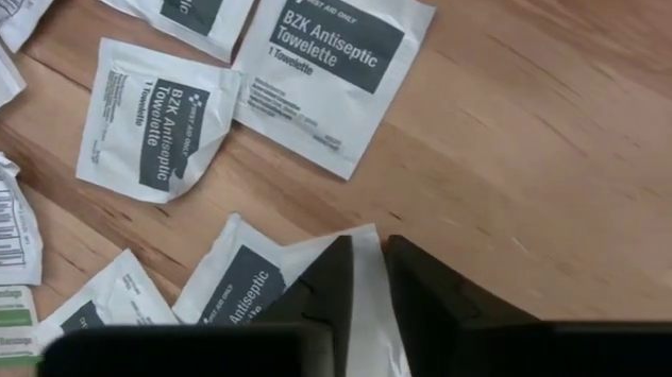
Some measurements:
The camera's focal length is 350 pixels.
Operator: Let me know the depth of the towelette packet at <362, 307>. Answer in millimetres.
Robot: About 110 millimetres
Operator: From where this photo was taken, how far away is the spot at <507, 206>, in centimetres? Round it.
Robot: About 10 centimetres
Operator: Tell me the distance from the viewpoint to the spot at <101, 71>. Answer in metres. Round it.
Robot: About 0.12 metres
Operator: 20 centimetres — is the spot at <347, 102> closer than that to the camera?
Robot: Yes
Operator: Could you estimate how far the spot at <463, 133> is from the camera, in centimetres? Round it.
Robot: About 10 centimetres
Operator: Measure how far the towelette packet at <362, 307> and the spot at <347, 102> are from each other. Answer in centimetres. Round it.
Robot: About 6 centimetres
